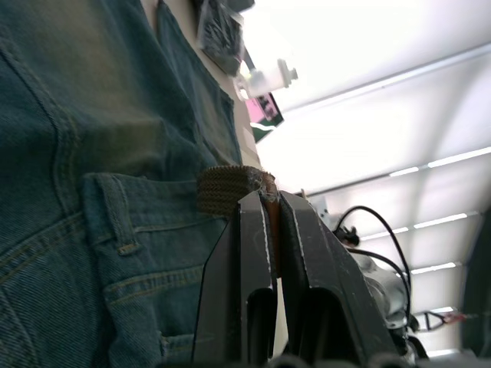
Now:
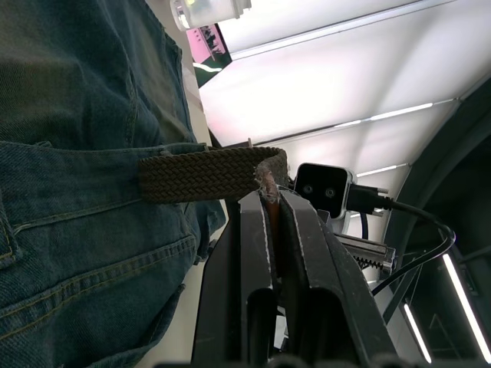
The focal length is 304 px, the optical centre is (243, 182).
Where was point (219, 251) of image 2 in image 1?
on the gripper
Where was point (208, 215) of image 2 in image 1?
hidden
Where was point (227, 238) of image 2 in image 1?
on the gripper
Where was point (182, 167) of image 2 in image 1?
hidden
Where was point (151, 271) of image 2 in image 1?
hidden
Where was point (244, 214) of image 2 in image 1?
on the gripper
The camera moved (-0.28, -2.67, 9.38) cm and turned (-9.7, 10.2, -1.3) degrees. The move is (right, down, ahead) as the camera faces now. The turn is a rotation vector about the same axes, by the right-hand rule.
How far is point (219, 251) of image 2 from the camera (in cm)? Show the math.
In image 1: it moves with the camera, so can't triangulate
Estimated depth ~ 7.0 cm
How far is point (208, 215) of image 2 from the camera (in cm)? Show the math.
In image 1: hidden, so can't triangulate
Estimated depth ~ 40.8 cm
